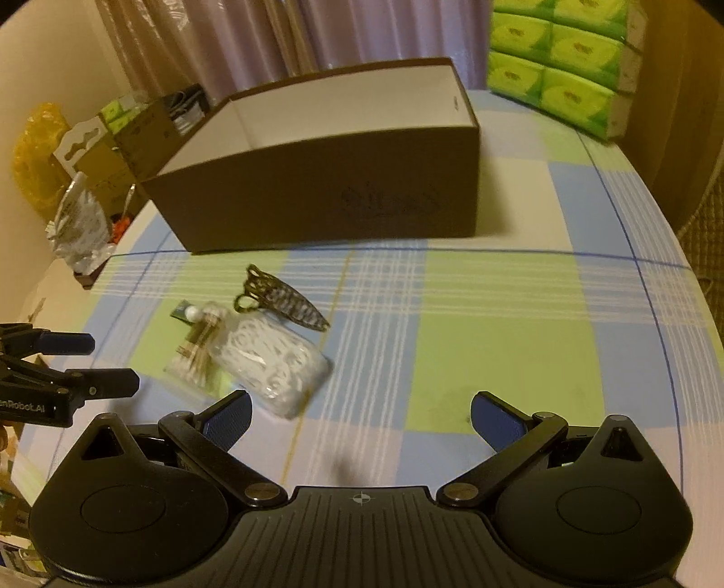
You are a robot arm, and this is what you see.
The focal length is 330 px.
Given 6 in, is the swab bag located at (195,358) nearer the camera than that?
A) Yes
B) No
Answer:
B) No
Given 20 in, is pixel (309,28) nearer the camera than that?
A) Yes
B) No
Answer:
B) No
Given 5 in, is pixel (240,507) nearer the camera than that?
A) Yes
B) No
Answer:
A) Yes
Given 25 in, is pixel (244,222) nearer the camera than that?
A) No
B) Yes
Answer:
B) Yes
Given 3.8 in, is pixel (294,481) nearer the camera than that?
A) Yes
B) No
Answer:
B) No
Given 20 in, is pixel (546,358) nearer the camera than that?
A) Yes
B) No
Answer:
A) Yes
